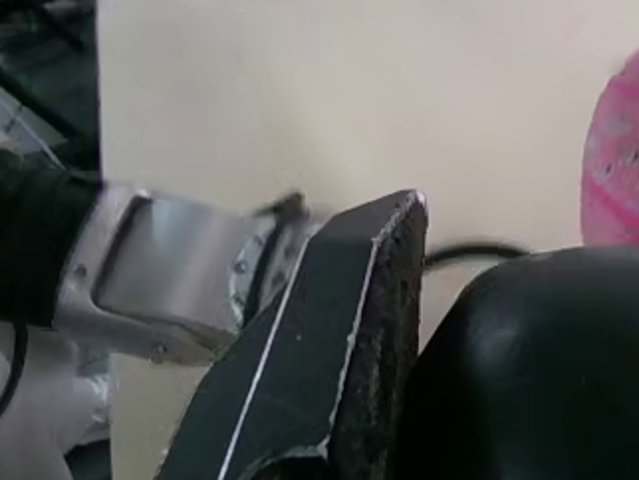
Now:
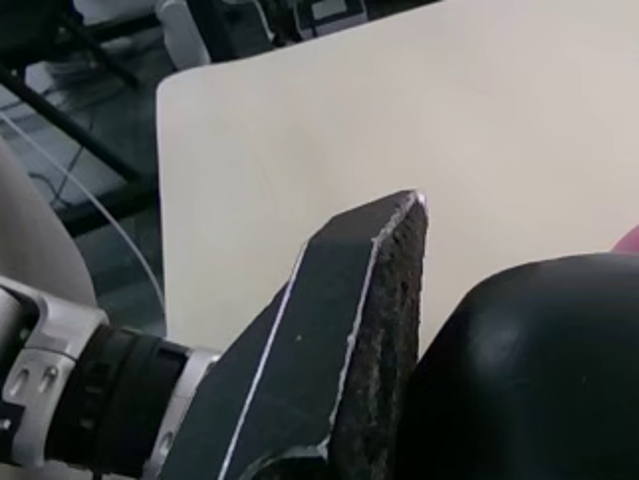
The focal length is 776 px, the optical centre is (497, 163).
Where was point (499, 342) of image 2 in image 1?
on the gripper
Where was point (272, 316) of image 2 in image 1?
on the gripper
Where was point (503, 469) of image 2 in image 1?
on the gripper
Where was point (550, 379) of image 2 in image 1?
on the gripper
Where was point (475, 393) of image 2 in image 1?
on the gripper
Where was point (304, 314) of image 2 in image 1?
on the gripper
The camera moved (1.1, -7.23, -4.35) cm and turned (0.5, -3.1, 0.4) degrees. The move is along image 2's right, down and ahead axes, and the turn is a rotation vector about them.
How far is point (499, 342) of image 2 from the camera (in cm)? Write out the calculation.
In image 1: it moves with the camera, so can't triangulate
Depth by eye ≈ 7.5 cm
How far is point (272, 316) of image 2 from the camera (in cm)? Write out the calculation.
In image 1: it moves with the camera, so can't triangulate
Depth by eye ≈ 6.8 cm
